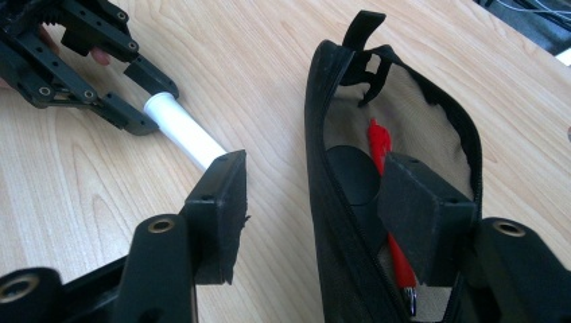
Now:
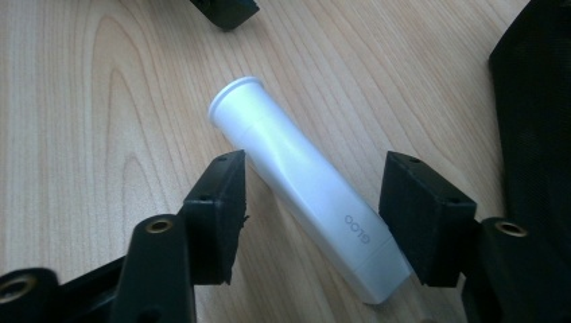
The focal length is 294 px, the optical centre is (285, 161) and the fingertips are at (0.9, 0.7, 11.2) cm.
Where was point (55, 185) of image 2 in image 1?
[50, 221]
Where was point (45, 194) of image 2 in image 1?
[45, 229]
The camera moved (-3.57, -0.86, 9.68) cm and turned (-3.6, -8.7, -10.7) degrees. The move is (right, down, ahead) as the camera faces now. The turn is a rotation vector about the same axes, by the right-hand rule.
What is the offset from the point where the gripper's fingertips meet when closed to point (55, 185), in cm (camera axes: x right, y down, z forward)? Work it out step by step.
In image 1: (50, 221)
Lens distortion: small
Without the rotation = (50, 221) rotated by (3.6, 8.7, 10.7) degrees = (112, 161)
Shift in x = 112 - 55 = 57 px
Pixels from centre = 112 - 285 = -173 px
Depth = (focal length * move right - pixels from centre * move ahead) / shift = (294 * (-3.57) - (-173) * 9.68) / 57 = (-1049.58 - (-1674.64)) / 57 = 625.06 / 57 = 11.0 cm
Right of the camera = (x - centre x) * depth / focal length = (55 - 285) * 11.0 / 294 = -8.6 cm
Down from the camera = (y - centre y) * depth / focal length = (185 - 161) * 11.0 / 294 = 0.9 cm
Offset = (right, down, depth) - fingertips = (-8.6, 0.9, 11.0) - (0.9, 0.7, 11.2) = (-9.5, 0.2, -0.2) cm
If I closed now, would that point be between the fingertips? no
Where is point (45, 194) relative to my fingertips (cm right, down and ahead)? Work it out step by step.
In image 1: (45, 229)
Lens distortion: small
Without the rotation = (45, 229) rotated by (3.6, 8.7, 10.7) degrees = (107, 167)
Shift in x = 107 - 45 = 62 px
Pixels from centre = 107 - 285 = -178 px
Depth = (focal length * move right - pixels from centre * move ahead) / shift = (294 * (-3.57) - (-178) * 9.68) / 62 = (-1049.58 - (-1723.04)) / 62 = 673.46 / 62 = 10.9 cm
Right of the camera = (x - centre x) * depth / focal length = (45 - 285) * 10.9 / 294 = -8.9 cm
Down from the camera = (y - centre y) * depth / focal length = (194 - 161) * 10.9 / 294 = 1.2 cm
Offset = (right, down, depth) - fingertips = (-8.9, 1.2, 10.9) - (0.9, 0.7, 11.2) = (-9.8, 0.5, -0.3) cm
If I closed now, would that point be between the fingertips? no
